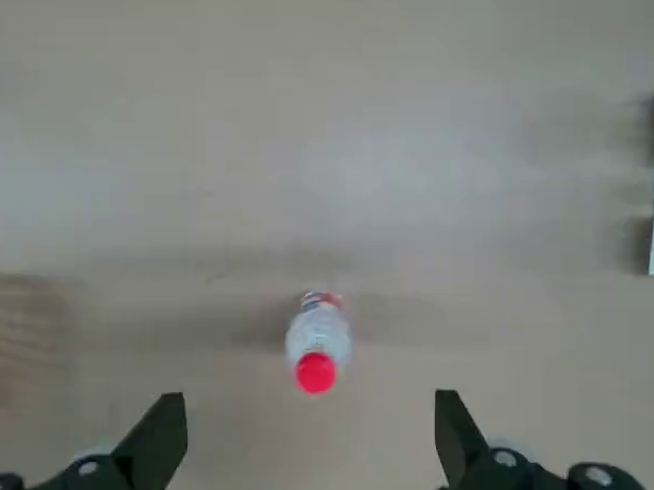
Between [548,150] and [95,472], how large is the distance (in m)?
0.56

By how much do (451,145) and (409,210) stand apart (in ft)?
0.32

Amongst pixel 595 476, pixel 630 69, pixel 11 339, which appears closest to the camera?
pixel 595 476

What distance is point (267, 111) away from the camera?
52.4 centimetres

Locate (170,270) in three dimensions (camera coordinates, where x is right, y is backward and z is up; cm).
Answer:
(-20.0, -54.3, -3.3)

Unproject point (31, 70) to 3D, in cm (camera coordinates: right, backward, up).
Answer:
(-36.8, -53.0, 21.8)

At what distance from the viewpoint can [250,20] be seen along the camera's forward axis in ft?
1.69

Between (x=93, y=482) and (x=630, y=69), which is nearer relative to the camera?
(x=93, y=482)

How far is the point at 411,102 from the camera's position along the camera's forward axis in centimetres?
51.6

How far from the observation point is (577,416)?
21.16 inches

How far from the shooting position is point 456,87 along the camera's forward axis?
513mm

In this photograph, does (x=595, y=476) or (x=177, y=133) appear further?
(x=177, y=133)

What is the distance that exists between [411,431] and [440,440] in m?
0.47

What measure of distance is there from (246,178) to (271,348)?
22.1cm

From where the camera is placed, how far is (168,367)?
553 millimetres

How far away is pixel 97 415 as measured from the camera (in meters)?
0.56

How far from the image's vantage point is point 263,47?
51.8cm

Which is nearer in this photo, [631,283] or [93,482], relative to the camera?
[93,482]

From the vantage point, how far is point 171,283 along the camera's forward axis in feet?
1.79

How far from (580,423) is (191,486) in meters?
0.52

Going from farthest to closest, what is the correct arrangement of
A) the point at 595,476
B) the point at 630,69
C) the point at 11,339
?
the point at 11,339
the point at 630,69
the point at 595,476

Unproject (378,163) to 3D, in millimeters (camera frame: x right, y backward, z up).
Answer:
(64, -523, 101)

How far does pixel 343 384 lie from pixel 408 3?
48.3 cm
